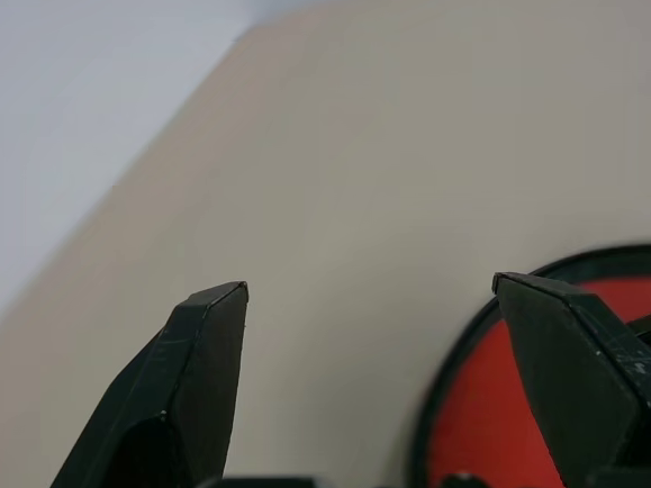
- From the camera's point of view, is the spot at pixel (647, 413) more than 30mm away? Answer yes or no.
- yes
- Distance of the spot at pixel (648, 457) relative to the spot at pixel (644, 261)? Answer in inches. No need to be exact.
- Straight line: 5in.
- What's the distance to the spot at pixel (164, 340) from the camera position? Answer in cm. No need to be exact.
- The spot at pixel (164, 340) sits about 7cm away.
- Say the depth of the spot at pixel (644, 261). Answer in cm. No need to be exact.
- Roughly 17cm from the viewpoint.
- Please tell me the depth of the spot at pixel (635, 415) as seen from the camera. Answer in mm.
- About 58mm.
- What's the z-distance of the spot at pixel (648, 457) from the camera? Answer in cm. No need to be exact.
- I'd say 6cm.
